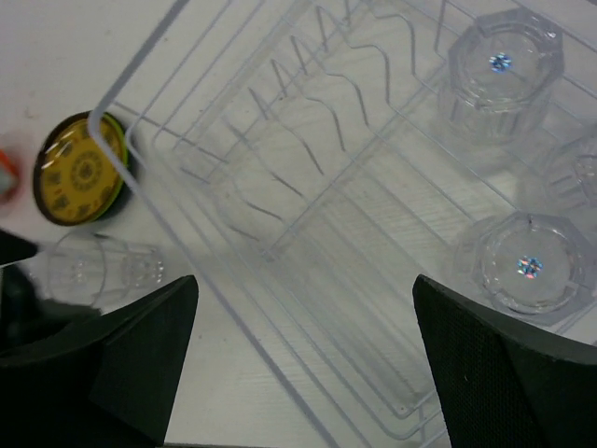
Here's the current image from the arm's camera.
How far does the camera sit from point (266, 266)? Use cm. A rough figure will do. approximately 39 centimetres
Tell me the distance from the viewpoint to point (494, 402). Use cm. A rough figure will do. approximately 9 centimetres
Could you work out the distance between point (405, 102) and point (334, 238)? Use cm. A rough figure will do. approximately 15 centimetres
Camera distance of point (385, 246)? Use cm. A rough figure will do. approximately 35 centimetres
Can you tell how far point (125, 371) is from the camera? Use cm. A rough figure will do. approximately 9 centimetres
how far away is point (317, 186) from the camera in this shot
Use cm. A rough figure will do. approximately 38 centimetres
